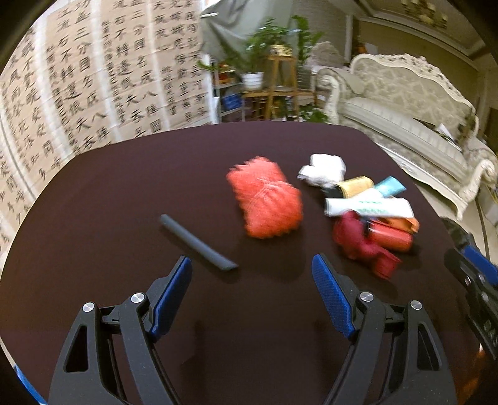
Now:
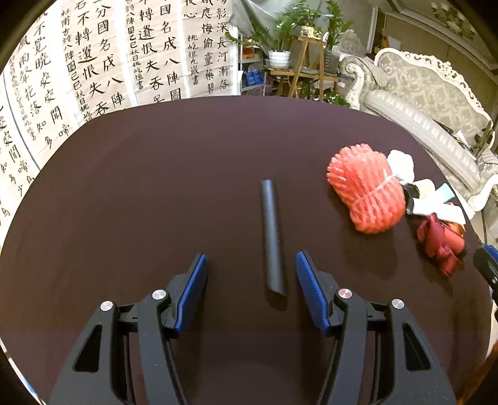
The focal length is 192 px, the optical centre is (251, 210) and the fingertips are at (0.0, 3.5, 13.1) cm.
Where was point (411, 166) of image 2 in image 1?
[340, 167]
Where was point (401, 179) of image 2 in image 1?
[326, 182]
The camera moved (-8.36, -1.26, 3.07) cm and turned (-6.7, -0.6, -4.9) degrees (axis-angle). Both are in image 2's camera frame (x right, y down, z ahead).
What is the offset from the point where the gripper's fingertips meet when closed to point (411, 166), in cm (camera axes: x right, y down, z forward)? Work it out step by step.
In image 1: (340, 167)
Lens distortion: too large to triangulate
Depth by eye ≈ 16.5 cm
Right of the camera ≈ 19.2 cm
Down from the camera ≈ -5.2 cm
Offset = (right, down, depth) - fingertips = (19.2, -5.2, 16.5) - (0.0, 3.5, 13.1) = (19.2, -8.7, 3.4) cm
Between the fingers? no
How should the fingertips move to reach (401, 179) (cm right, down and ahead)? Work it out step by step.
In image 1: (326, 182)
Lens distortion: too large to triangulate
Depth by eye ≈ 16.6 cm
Right of the camera ≈ 16.9 cm
Down from the camera ≈ -3.5 cm
Offset = (right, down, depth) - fingertips = (16.9, -3.5, 16.6) - (0.0, 3.5, 13.1) = (16.9, -7.0, 3.5) cm
Between the fingers? no
